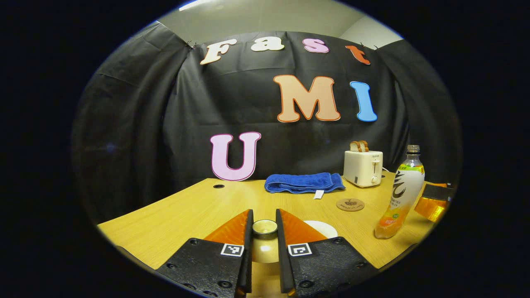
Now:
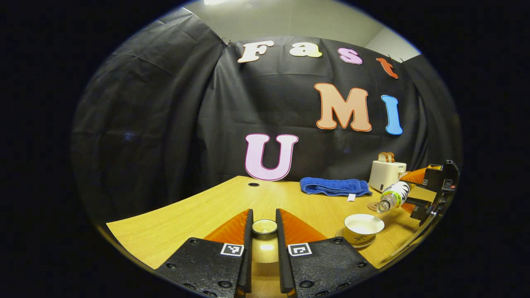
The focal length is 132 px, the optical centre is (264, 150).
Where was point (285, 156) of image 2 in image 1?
[249, 154]
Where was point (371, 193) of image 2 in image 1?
[343, 188]
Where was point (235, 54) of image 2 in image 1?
[199, 56]
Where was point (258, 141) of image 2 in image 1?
[222, 141]
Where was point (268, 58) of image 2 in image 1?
[229, 57]
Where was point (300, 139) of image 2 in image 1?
[263, 135]
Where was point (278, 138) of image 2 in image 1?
[241, 137]
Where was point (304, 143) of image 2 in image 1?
[269, 139]
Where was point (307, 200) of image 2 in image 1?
[270, 199]
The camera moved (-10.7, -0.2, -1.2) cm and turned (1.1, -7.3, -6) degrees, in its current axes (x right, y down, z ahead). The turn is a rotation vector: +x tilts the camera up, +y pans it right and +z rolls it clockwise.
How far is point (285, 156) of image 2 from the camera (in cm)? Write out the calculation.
In image 1: (249, 154)
Lens distortion: small
Corrected for the turn = (249, 154) rotated by (-1.1, 7.3, 6) degrees = (265, 156)
Shift in x = 265 - 285 = -20 px
Pixels from centre = 265 - 264 = 1 px
Depth = (focal length · move right - pixels from centre · move ahead) / shift = (132 · (-10.7) - 1 · (-1.2)) / (-20) = (-1412.4 - (-1.2)) / (-20) = -1411.2 / (-20) = 70.6 cm
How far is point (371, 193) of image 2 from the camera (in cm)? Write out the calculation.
In image 1: (343, 188)
Lens distortion: too large to triangulate
Depth ≈ 39.0 cm
